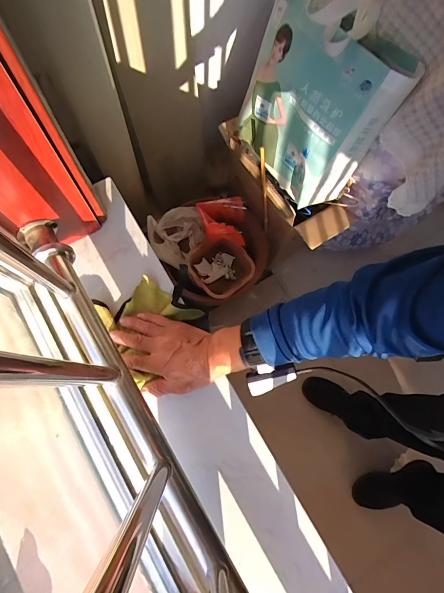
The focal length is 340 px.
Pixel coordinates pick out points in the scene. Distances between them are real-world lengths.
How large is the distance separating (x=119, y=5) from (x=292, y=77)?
423mm

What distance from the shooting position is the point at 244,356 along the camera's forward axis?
0.44m

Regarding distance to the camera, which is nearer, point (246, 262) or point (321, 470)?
point (246, 262)

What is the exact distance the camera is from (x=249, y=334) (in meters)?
0.43

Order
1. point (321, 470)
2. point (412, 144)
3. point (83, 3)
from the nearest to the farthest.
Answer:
1. point (83, 3)
2. point (412, 144)
3. point (321, 470)

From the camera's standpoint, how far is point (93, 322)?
1.485ft

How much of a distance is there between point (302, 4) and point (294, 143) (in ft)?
0.83

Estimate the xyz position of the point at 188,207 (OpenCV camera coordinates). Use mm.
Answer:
(-108, -287, 1087)

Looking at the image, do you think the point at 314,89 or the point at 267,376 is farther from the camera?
the point at 314,89

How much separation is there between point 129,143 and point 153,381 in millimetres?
730

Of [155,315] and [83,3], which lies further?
[83,3]

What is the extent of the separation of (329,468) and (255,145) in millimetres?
2282

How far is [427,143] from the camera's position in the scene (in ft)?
2.13

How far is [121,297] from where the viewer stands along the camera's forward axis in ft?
1.77

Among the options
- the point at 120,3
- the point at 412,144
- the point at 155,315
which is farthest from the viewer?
the point at 120,3

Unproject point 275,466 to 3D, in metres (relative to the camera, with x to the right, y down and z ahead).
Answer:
(0.078, 0.248, 0.491)

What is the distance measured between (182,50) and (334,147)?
511 mm

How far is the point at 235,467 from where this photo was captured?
19.30 inches

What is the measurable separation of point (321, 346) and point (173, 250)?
0.78 metres

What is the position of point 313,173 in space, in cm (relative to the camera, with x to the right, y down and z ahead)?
(21.2, -28.5, 78.0)

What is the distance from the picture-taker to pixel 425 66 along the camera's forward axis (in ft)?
2.07

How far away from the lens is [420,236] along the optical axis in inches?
58.53

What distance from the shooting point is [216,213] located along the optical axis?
3.614ft
